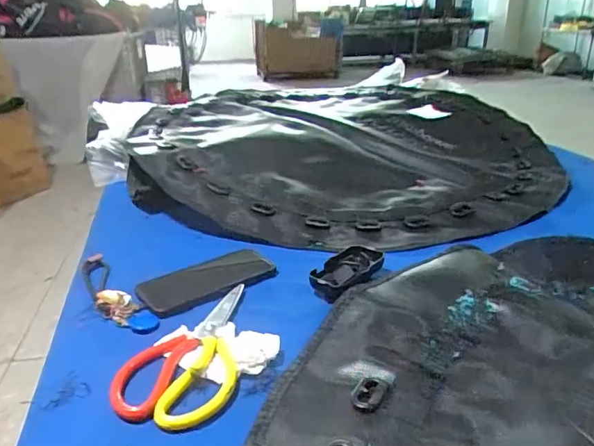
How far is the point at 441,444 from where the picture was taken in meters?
0.375

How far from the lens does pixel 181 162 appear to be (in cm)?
85.5

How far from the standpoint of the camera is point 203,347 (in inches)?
19.32

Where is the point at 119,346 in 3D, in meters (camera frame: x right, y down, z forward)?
(-0.184, 0.128, 0.507)

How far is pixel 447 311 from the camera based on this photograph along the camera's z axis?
0.512 m

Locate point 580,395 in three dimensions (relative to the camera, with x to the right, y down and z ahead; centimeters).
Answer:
(22.9, 13.9, 39.8)

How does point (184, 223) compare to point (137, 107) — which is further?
point (137, 107)

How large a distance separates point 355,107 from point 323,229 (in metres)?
0.724

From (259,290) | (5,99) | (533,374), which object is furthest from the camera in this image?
(5,99)

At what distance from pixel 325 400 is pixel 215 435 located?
0.318ft

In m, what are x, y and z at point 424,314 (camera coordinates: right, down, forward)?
(0.134, 0.096, 0.517)

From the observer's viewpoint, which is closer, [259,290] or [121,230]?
[259,290]

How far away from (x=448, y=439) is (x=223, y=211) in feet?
1.520

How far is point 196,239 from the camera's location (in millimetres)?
765

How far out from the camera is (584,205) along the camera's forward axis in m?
0.829

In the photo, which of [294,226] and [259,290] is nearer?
[259,290]

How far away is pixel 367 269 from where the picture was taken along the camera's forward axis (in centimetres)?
60.0

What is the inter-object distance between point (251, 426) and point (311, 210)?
1.408 feet

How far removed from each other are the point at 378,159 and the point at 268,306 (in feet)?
1.712

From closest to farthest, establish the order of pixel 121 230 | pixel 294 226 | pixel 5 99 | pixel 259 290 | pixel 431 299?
pixel 431 299 → pixel 259 290 → pixel 294 226 → pixel 121 230 → pixel 5 99

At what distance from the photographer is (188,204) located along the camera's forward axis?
2.493 ft

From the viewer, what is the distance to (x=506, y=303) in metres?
0.509

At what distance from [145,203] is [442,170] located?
0.553m
